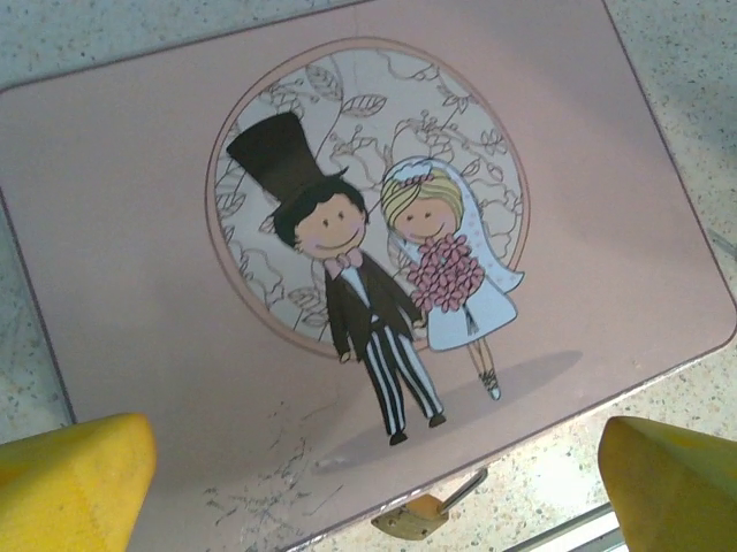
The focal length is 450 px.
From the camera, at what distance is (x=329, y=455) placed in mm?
148

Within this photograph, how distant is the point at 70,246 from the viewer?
0.143 m

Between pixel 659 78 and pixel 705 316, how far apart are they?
7.59 inches

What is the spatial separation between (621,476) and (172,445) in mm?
125

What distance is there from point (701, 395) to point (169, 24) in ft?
1.224

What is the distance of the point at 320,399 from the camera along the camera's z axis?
5.89 inches

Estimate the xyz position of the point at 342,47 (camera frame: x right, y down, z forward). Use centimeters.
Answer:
(-1.0, -8.4, 16.5)

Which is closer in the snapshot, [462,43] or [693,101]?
[462,43]

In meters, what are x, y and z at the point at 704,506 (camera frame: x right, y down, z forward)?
(0.049, 0.034, 0.065)

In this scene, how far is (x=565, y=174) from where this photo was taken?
6.82 inches

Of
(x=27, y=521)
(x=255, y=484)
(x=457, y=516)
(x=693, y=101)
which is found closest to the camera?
(x=27, y=521)

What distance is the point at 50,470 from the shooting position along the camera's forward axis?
6.7 centimetres

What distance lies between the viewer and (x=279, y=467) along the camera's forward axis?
145mm

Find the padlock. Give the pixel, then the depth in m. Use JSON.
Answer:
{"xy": [428, 513], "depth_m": 0.211}

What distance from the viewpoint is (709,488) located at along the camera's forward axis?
2.52 inches

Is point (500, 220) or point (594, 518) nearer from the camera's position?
point (500, 220)

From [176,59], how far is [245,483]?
0.145 meters

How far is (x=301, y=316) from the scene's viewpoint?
0.497 ft
